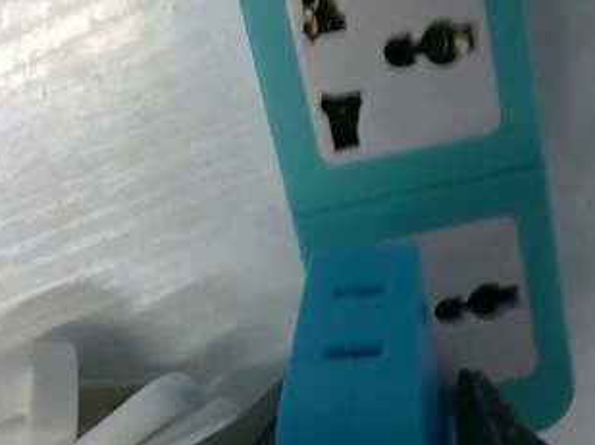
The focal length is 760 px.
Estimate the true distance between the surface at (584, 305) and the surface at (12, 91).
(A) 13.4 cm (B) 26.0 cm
(A) 13.4 cm
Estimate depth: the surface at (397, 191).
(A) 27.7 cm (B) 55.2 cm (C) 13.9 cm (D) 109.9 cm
(C) 13.9 cm
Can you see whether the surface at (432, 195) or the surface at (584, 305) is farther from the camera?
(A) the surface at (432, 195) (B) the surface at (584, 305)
(B) the surface at (584, 305)
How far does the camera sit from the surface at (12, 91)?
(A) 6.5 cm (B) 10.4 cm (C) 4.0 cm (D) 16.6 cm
(D) 16.6 cm
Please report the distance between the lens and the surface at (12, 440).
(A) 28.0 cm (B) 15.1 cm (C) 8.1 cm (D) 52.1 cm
(B) 15.1 cm
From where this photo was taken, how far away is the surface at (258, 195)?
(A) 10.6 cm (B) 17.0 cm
(B) 17.0 cm
